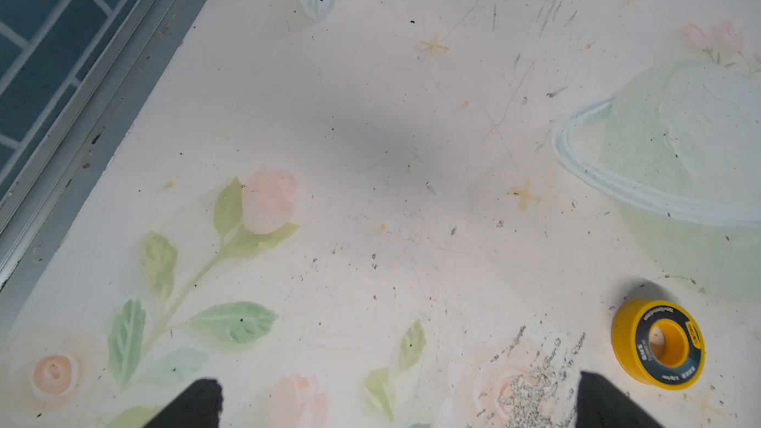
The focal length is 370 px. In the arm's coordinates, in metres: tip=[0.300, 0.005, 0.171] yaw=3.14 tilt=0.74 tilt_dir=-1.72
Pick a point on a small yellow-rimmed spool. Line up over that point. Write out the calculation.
Small yellow-rimmed spool: pixel (657, 339)
Where the gripper would land: (364, 318)
Gap right in the image ≈ 0.207 m
Gap up in the image ≈ -0.016 m
Image right, in the arm's axes = (cos(yaw), sin(yaw)) = (cos(3.14), sin(3.14)) = (-1.000, 0.002)
Image up, in the arm's axes = (-sin(yaw), cos(yaw)) = (-0.002, -1.000)
Move = gap right × image right + gap up × image up = 0.207 × (-1.000, 0.002) + (-0.016) × (-0.002, -1.000) = (-0.207, 0.016) m
Goal = tip + move = (0.300, 0.005) + (-0.207, 0.016) = (0.093, 0.021) m
Length of the move = √((-0.207)² + 0.016²) = 0.208 m
Lined up before moving (within 0.02 m)? 0.208 ≥ 0.02, so no
